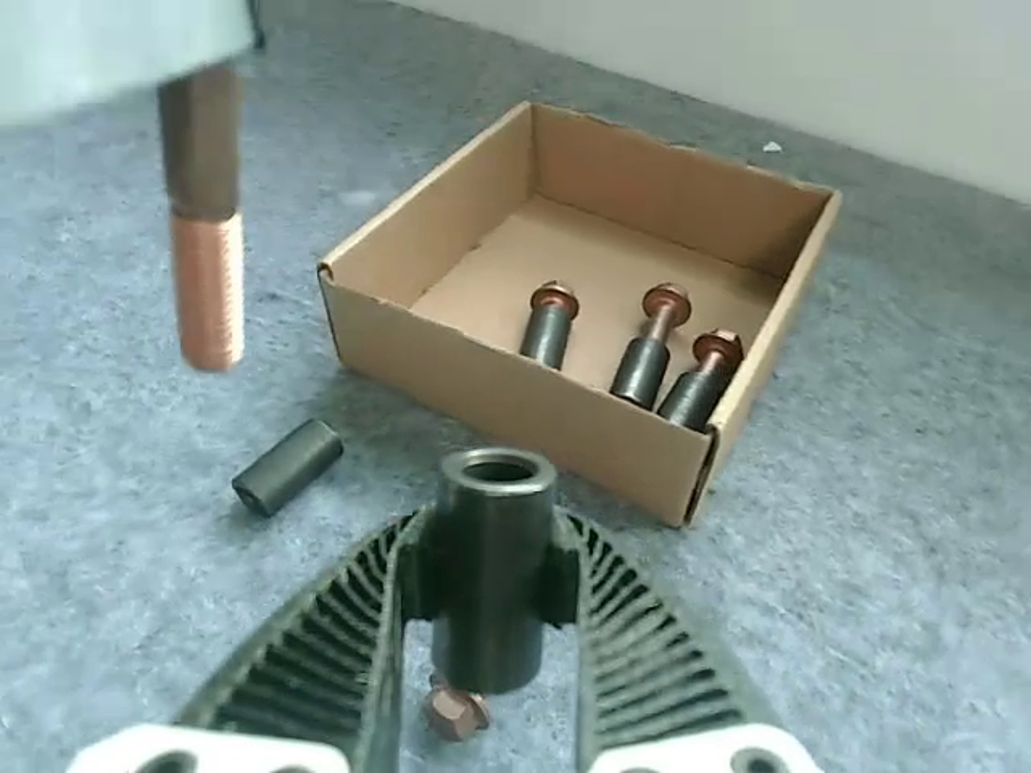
How long is the loose sleeve at (287, 467) physically? Give it in centimetres. A rough figure will do. Return JSON.
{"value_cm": 4}
Which is closer to the camera if you compare the black held sleeve at (492, 564) and the loose sleeve at (287, 467)? Return JSON.
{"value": "black held sleeve"}
Would you mind estimating how wide the loose sleeve at (287, 467) is? Give it in centimetres. A rough figure will do. Return JSON.
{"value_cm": 2}
